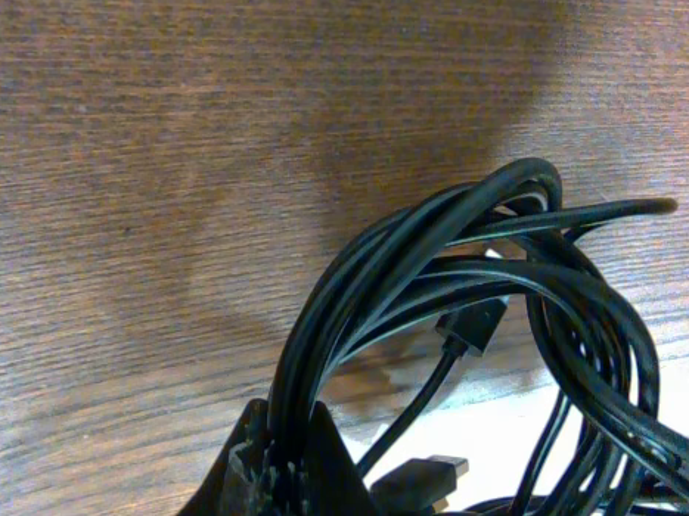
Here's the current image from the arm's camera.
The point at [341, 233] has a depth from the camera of 12.5 centimetres.
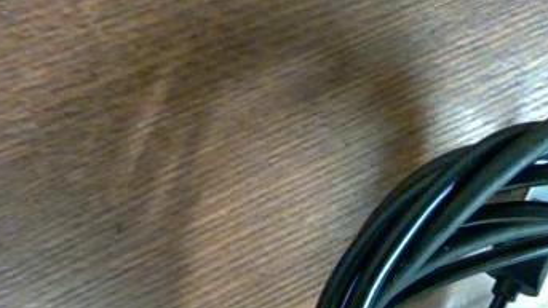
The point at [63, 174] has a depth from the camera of 11.3 centimetres.
